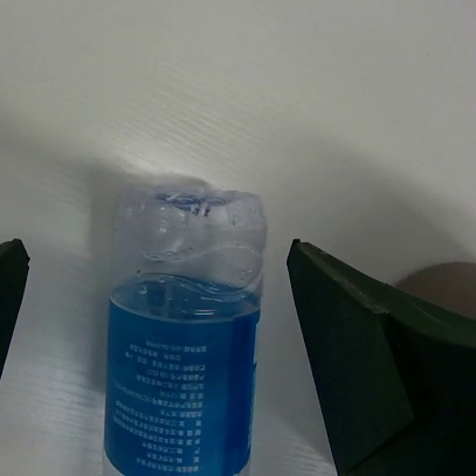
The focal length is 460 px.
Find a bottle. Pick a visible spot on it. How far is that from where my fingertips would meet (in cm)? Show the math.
Where the fingertips would meet: pixel (155, 253), depth ≈ 14.9 cm
Bottle: pixel (188, 241), depth ≈ 17.8 cm
Ahead = object depth - fingertip depth = 17.8 - 14.9 = 2.9 cm
Right of the fingertips ≈ 1.2 cm
Down from the fingertips ≈ -0.1 cm
Total distance = √(ahead² + right² + down²) = √(2.9² + 1.2² + (-0.1)²) = 3.1 cm
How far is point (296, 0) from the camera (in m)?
0.232
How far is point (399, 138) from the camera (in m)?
0.255
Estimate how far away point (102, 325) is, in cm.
21.5
